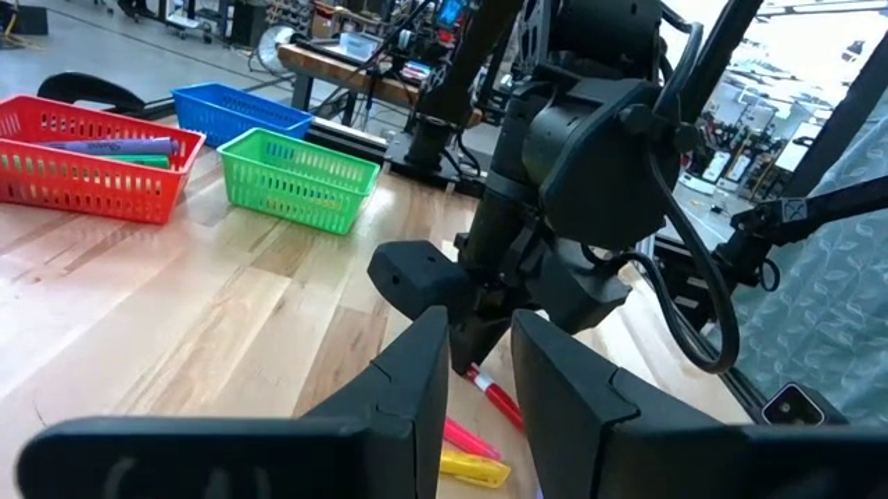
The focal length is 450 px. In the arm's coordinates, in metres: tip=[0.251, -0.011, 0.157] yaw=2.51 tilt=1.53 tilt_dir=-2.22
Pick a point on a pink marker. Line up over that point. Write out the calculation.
Pink marker: pixel (458, 435)
Going straight down, the gripper lands: below the picture
Error right in the picture ≈ 0.046 m
Error up in the picture ≈ 0.129 m
Picture right, in the arm's axes = (cos(yaw), sin(yaw)) = (cos(2.51), sin(2.51)) = (-0.807, 0.590)
Picture up, in the arm's axes = (-sin(yaw), cos(yaw)) = (-0.590, -0.807)
Move = error right × picture right + error up × picture up = 0.046 × (-0.807, 0.590) + 0.129 × (-0.590, -0.807) = (-0.113, -0.077) m
Target = tip + move = (0.251, -0.011) + (-0.113, -0.077) = (0.138, -0.088) m
Length of the move = √((-0.113)² + (-0.077)²) = 0.137 m
Lined up before the move (within 0.02 m)? 0.137 ≥ 0.02, so no
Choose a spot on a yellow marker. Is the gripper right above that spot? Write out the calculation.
Yellow marker: pixel (476, 470)
Going straight down, the gripper lands: below the picture
Error right in the picture ≈ 0.057 m
Error up in the picture ≈ 0.105 m
Picture right, in the arm's axes = (cos(yaw), sin(yaw)) = (cos(2.51), sin(2.51)) = (-0.807, 0.590)
Picture up, in the arm's axes = (-sin(yaw), cos(yaw)) = (-0.590, -0.807)
Move = error right × picture right + error up × picture up = 0.057 × (-0.807, 0.590) + 0.105 × (-0.590, -0.807) = (-0.108, -0.051) m
Target = tip + move = (0.251, -0.011) + (-0.108, -0.051) = (0.143, -0.062) m
Length of the move = √((-0.108)² + (-0.051)²) = 0.119 m
Lined up (within 0.02 m)? 0.119 ≥ 0.02, so no
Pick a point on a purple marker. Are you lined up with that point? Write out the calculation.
Purple marker: pixel (121, 146)
Going straight down, the gripper lands: below the picture
Error right in the picture ≈ -0.291 m
Error up in the picture ≈ 0.317 m
Picture right, in the arm's axes = (cos(yaw), sin(yaw)) = (cos(2.51), sin(2.51)) = (-0.807, 0.590)
Picture up, in the arm's axes = (-sin(yaw), cos(yaw)) = (-0.590, -0.807)
Move = error right × picture right + error up × picture up = -0.291 × (-0.807, 0.590) + 0.317 × (-0.590, -0.807) = (0.048, -0.428) m
Target = tip + move = (0.251, -0.011) + (0.048, -0.428) = (0.299, -0.439) m
Length of the move = √(0.048² + (-0.428)²) = 0.431 m
Lined up (within 0.02 m)? 0.431 ≥ 0.02, so no
